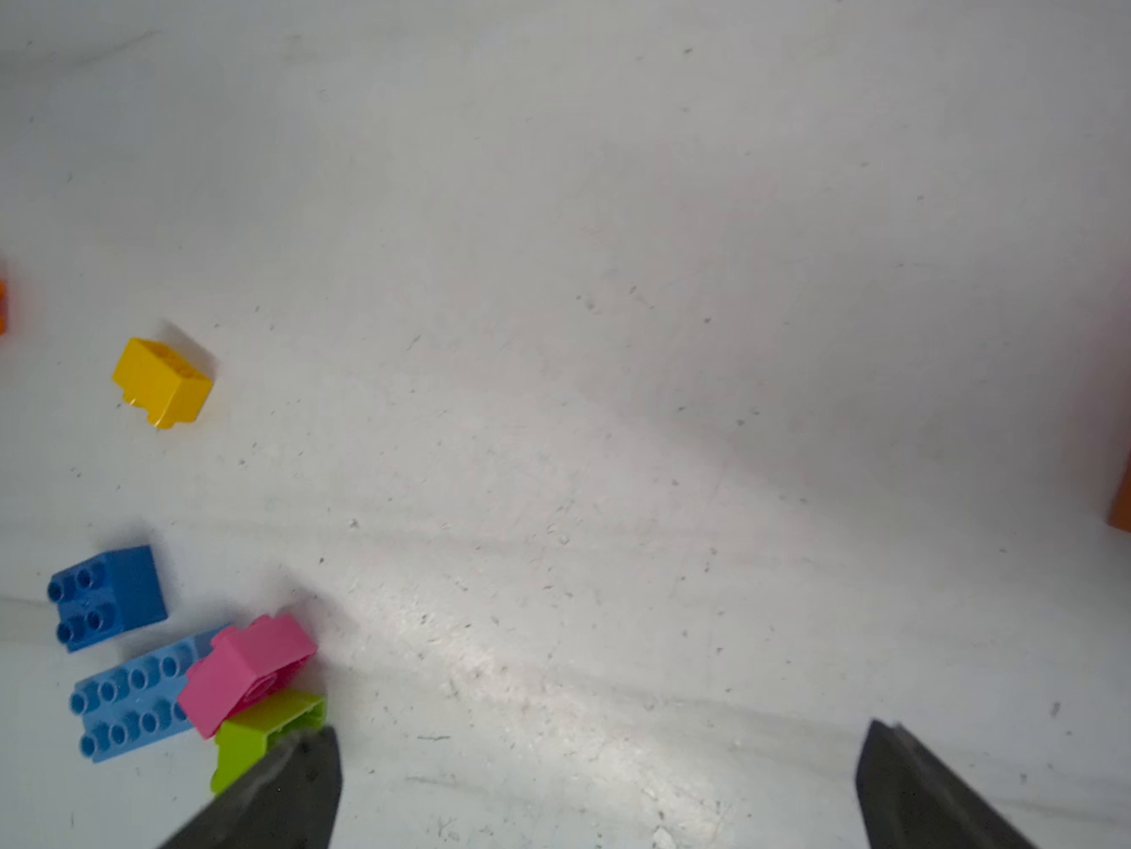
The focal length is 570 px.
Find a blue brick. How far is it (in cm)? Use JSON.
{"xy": [121, 701], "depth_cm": 22.7}
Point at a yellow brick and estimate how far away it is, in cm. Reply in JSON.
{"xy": [161, 385], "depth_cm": 23.1}
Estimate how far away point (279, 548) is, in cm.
23.3
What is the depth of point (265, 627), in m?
0.22
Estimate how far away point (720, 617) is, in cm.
19.4
